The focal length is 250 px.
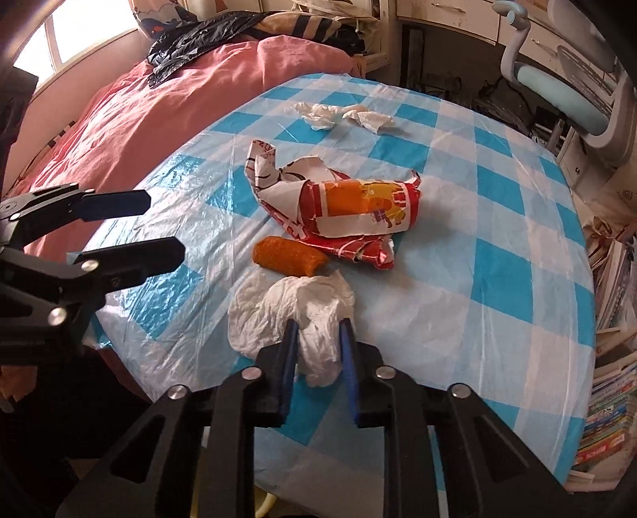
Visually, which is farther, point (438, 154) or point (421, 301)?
point (438, 154)

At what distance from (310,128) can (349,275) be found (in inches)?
7.76

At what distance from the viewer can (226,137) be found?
257mm

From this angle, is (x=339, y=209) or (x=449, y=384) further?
(x=339, y=209)

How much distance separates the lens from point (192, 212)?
19.0 cm

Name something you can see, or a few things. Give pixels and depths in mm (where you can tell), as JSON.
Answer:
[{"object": "crumpled white tissue wad", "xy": [279, 315], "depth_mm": 120}, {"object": "black plastic bag", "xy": [191, 44]}]

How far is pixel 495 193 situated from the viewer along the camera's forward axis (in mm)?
180

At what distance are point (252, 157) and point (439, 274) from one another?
154 mm

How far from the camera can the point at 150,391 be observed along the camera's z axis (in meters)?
0.11

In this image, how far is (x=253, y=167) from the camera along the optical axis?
0.528ft

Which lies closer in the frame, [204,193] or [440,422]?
[440,422]

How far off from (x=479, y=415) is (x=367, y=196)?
135 mm

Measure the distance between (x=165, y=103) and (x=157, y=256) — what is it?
0.36 m

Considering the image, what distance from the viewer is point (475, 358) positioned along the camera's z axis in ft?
0.37

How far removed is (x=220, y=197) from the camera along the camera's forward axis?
0.20 m

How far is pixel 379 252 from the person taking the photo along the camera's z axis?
137 millimetres

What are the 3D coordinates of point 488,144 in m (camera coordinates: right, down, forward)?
(0.216, -0.157, 0.227)

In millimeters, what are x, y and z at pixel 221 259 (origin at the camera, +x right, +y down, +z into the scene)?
(-67, -5, 160)
